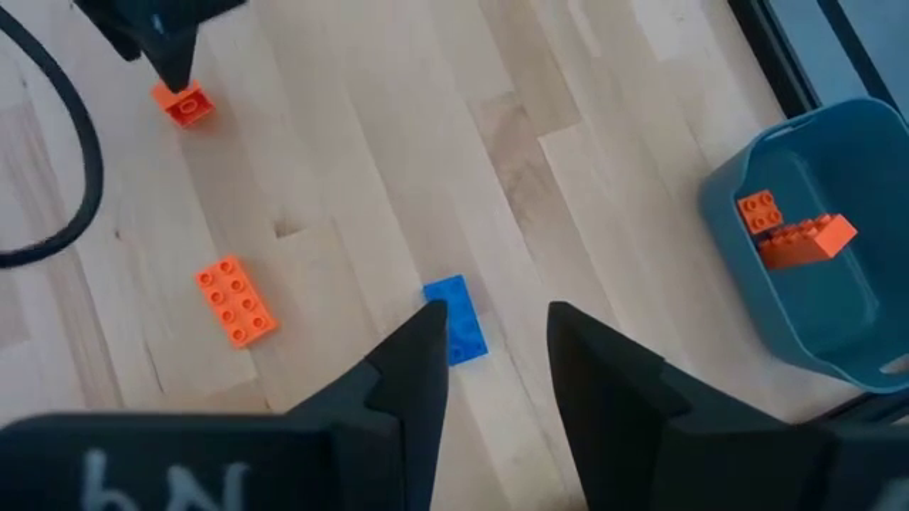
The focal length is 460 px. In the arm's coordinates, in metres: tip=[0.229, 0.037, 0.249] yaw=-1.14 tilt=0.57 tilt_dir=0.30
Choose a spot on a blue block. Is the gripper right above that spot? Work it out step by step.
Blue block: at (465, 320)
Spot straight below the gripper: (436, 345)
Gap right in the picture ~ 0.021 m
Gap up in the picture ~ 0.019 m
Picture right, in the arm's axes = (cos(yaw), sin(yaw)) = (cos(-1.14), sin(-1.14)) = (0.418, -0.909)
Picture up, in the arm's axes = (-sin(yaw), cos(yaw)) = (0.909, 0.418)
Move = gap right * picture right + gap up * picture up = 0.021 * (0.418, -0.909) + 0.019 * (0.909, 0.418) = (0.026, -0.011) m
Target = tip + move = (0.229, 0.037) + (0.026, -0.011) = (0.255, 0.026) m
Distance to move = sqrt(0.026**2 + (-0.011)**2) = 0.028 m
Lined up (within 0.02 m)? 0.028 >= 0.02, so no
